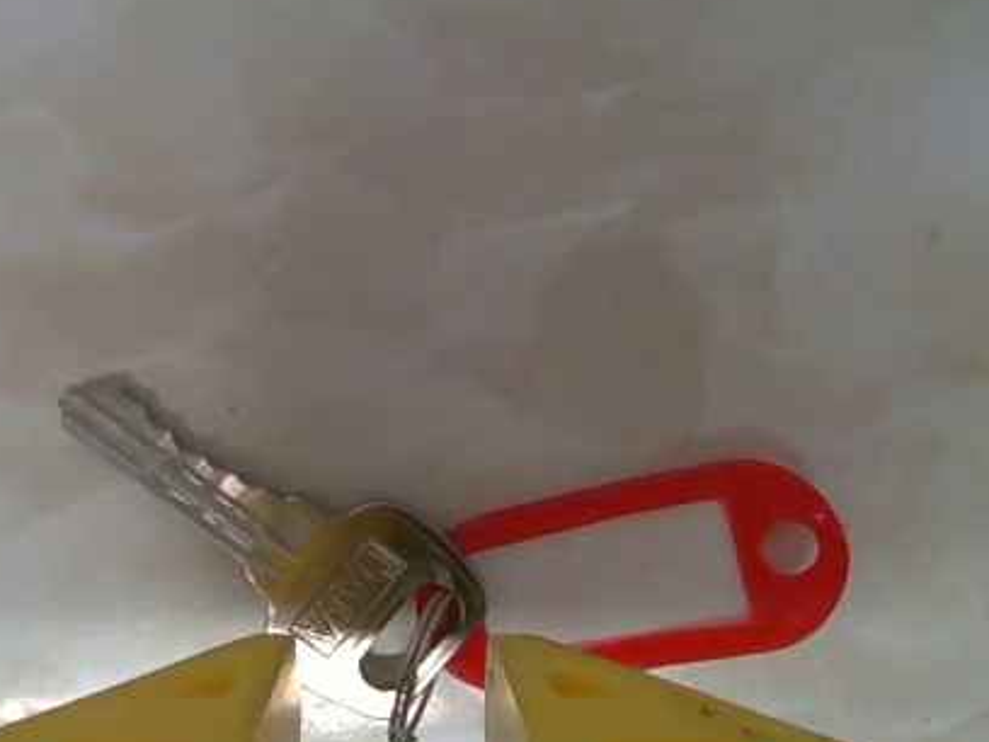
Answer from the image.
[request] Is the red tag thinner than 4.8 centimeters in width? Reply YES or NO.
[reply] YES
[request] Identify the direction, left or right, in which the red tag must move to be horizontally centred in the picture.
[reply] Left
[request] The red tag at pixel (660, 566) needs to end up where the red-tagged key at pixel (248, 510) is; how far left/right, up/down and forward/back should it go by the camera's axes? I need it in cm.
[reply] Left: 4.8 centimeters / up: 0.7 centimeters / back: 0.1 centimeters
